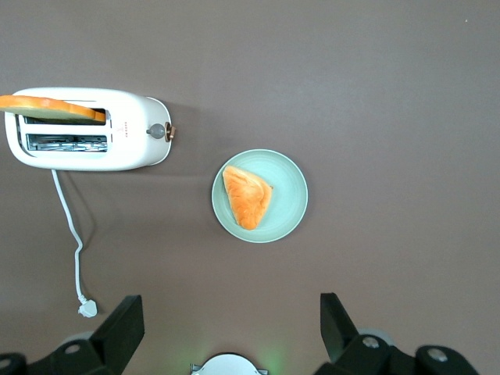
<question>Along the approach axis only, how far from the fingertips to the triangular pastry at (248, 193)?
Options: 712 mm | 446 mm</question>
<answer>446 mm</answer>
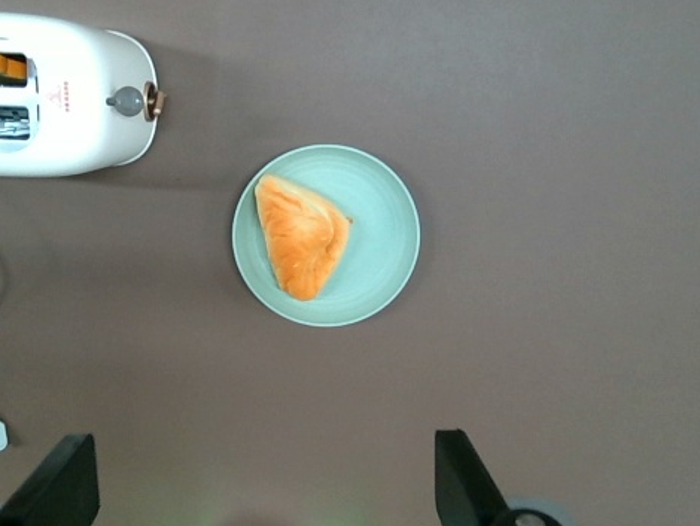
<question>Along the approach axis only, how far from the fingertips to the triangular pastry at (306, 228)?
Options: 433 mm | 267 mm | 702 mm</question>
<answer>433 mm</answer>
